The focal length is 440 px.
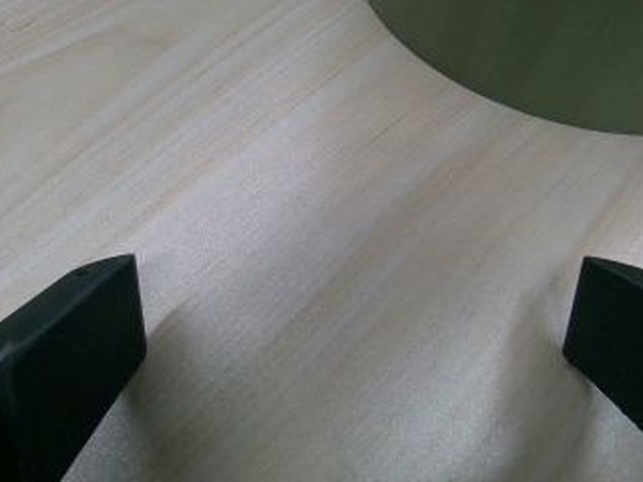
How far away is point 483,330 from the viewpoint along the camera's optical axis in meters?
0.10

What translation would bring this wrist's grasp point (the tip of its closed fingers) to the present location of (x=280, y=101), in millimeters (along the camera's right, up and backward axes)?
(-20, 49, -16)

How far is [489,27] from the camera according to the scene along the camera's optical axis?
114 millimetres

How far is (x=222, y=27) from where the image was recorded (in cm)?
14.4

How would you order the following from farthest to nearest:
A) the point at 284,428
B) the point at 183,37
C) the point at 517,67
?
the point at 183,37 → the point at 517,67 → the point at 284,428

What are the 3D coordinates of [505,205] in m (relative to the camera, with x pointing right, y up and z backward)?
(0.048, 0.009, -0.115)

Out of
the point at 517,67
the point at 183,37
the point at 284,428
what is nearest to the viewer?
the point at 284,428

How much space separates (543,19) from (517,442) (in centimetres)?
9.7

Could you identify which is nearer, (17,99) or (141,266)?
(141,266)

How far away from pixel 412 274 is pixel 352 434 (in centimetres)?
3.9

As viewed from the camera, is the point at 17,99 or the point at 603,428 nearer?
the point at 603,428

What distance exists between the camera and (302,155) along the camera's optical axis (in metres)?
0.12

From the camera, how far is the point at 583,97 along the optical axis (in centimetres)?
11.7

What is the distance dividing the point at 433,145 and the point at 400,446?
7.8cm

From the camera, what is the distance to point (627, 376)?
0.07 m

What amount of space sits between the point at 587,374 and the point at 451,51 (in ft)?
0.30

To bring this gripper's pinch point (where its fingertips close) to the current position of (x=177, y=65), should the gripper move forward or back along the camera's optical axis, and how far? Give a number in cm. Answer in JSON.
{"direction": "forward", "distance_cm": 2.2}

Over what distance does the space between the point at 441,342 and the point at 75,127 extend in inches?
4.56

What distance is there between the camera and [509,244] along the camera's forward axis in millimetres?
110

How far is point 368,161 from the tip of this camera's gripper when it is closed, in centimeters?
3.0

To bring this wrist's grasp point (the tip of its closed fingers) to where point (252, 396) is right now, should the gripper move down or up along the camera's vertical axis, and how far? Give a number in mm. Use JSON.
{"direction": "down", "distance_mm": 26}

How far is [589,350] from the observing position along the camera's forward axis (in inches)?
3.19

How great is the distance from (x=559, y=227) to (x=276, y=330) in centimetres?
7.6

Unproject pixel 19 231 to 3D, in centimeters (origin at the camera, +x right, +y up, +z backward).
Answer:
(-7.7, 0.2, -10.9)

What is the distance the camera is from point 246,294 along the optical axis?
10.3 centimetres

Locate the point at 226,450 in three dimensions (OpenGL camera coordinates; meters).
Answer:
(-0.019, -0.043, -0.088)
